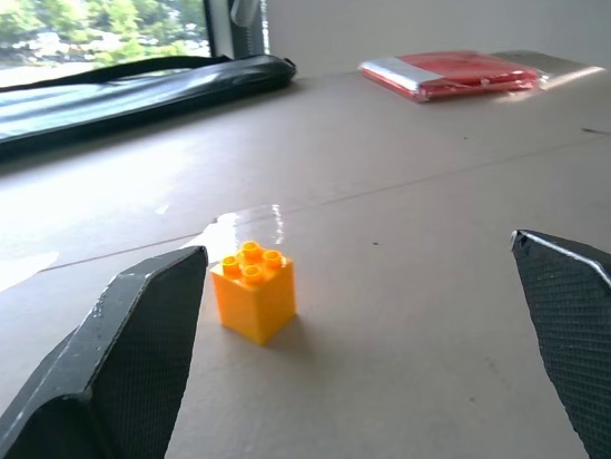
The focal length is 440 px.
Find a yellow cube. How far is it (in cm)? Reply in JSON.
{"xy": [253, 281], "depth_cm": 21.2}
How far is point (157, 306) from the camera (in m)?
0.08
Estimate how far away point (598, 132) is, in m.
0.48
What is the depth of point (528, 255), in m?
0.10
